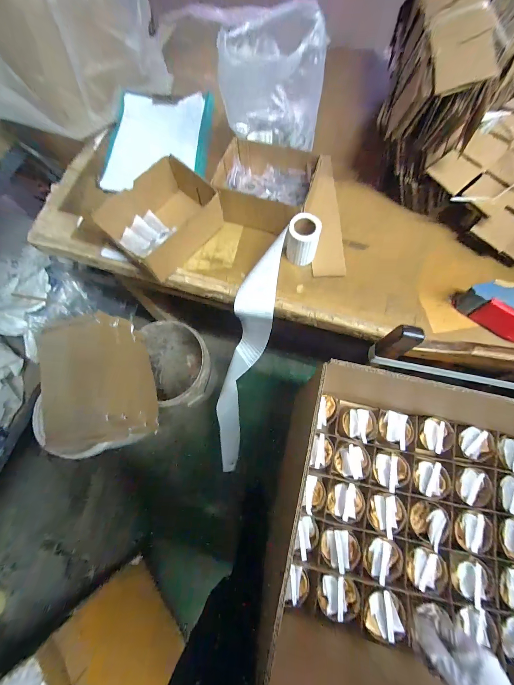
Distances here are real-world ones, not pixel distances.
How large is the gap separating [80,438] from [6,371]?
35.7cm

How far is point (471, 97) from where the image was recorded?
1.436 ft

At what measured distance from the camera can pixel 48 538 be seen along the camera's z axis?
1.24 m

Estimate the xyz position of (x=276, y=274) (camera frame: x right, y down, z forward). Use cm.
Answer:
(3.8, -13.3, 53.0)

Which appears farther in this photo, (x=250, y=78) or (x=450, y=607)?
(x=450, y=607)

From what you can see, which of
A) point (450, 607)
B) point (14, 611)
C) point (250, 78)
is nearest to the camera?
point (250, 78)

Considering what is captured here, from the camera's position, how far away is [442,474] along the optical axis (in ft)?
2.18

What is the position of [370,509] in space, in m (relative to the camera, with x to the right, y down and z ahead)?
(0.269, 0.397, 0.639)

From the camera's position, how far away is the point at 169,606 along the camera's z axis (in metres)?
1.06

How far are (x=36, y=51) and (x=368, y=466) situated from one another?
1186mm

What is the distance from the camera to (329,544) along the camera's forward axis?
2.024ft

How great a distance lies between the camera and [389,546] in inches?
24.22

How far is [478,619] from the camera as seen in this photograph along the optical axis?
0.57 m

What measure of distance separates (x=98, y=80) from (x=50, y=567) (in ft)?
5.85

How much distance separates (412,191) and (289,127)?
0.30 meters

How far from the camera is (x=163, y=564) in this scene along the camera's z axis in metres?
1.12

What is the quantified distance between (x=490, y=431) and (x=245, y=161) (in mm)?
914

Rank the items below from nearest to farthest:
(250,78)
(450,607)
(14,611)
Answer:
1. (250,78)
2. (450,607)
3. (14,611)

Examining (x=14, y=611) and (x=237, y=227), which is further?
(x=14, y=611)

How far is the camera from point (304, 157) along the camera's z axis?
0.59m

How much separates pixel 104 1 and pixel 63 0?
0.330 feet

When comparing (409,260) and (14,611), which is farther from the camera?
(14,611)

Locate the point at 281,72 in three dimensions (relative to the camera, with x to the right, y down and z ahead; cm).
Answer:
(4.7, -52.2, 51.9)
